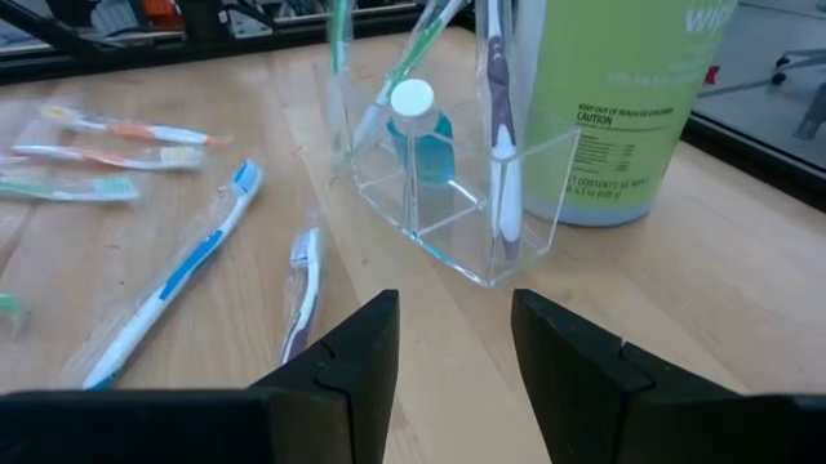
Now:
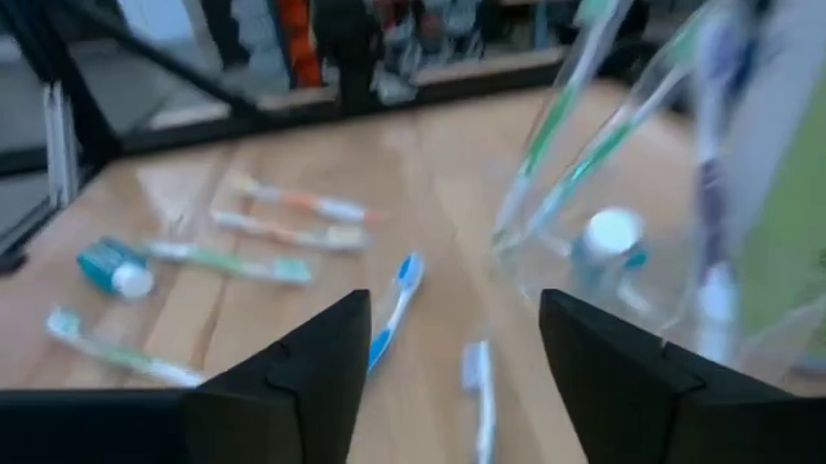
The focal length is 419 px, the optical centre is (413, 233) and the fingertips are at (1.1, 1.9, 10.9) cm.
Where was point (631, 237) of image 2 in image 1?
[425, 103]
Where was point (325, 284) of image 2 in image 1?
[157, 200]
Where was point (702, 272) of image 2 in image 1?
[494, 131]
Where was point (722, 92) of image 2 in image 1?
out of view
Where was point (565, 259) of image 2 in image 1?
[396, 155]
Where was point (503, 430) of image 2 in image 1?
[327, 298]
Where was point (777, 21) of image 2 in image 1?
out of view
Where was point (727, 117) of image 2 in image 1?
[512, 14]
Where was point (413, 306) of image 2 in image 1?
[250, 210]
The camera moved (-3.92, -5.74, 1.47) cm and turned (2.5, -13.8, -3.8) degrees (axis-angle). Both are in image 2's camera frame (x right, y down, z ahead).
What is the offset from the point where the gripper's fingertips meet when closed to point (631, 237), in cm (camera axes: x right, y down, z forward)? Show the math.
Same point in image 1: (425, 103)
Lens distortion: small
With the camera's turn undone = (425, 103) rotated by (-2.5, 13.8, 3.8) degrees = (536, 123)
Disparity in y = 123 − 237 = -114 px
Pixels from centre = 123 − 233 = -110 px
Depth = (focal length × move down − pixels from centre × move ahead) ÷ disparity = (419 × (-5.74) − (-110) × 1.47) ÷ (-114) = (-2405.06 − (-161.7)) ÷ (-114) = -2243.36 ÷ (-114) = 19.7 cm
Right of the camera = (x − centre x) × depth ÷ focal length = (631 − 413) × 19.7 ÷ 419 = 10.2 cm
Down from the camera = (y − centre y) × depth ÷ focal length = (237 − 233) × 19.7 ÷ 419 = 0.2 cm
From the fingertips = (right, down, depth) − fingertips = (10.2, 0.2, 19.7) − (1.1, 1.9, 10.9) = (9.1, -1.7, 8.8) cm
Between the fingers? no
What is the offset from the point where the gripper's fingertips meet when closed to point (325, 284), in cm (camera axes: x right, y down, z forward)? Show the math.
Same point in image 1: (157, 200)
Lens distortion: small
With the camera's turn undone = (157, 200) rotated by (-2.5, 13.8, 3.8) degrees = (282, 209)
Disparity in y = 209 − 284 = -75 px
Pixels from centre = 209 − 233 = -24 px
Depth = (focal length × move down − pixels from centre × move ahead) ÷ disparity = (419 × (-5.74) − (-24) × 1.47) ÷ (-75) = (-2405.06 − (-35.28)) ÷ (-75) = -2369.78 ÷ (-75) = 31.6 cm
Right of the camera = (x − centre x) × depth ÷ focal length = (325 − 413) × 31.6 ÷ 419 = -6.6 cm
Down from the camera = (y − centre y) × depth ÷ focal length = (284 − 233) × 31.6 ÷ 419 = 3.8 cm
From the fingertips = (right, down, depth) − fingertips = (-6.6, 3.8, 31.6) − (1.1, 1.9, 10.9) = (-7.7, 1.9, 20.7) cm
Between the fingers? no
